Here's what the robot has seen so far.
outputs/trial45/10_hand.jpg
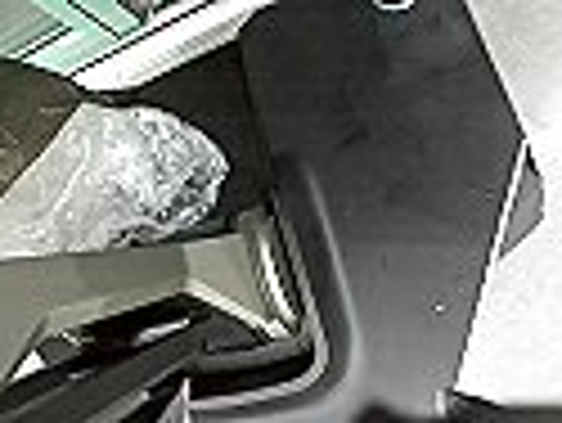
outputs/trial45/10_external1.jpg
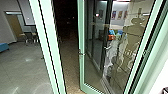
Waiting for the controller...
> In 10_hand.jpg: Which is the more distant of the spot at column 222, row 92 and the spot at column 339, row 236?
Probably the spot at column 222, row 92.
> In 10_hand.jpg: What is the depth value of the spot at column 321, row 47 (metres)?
0.425 metres, roughly.
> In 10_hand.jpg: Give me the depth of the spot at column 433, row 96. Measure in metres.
It's roughly 0.386 metres from the lens.
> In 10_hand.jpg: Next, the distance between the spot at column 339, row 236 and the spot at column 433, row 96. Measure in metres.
About 0.157 metres, straight-line.
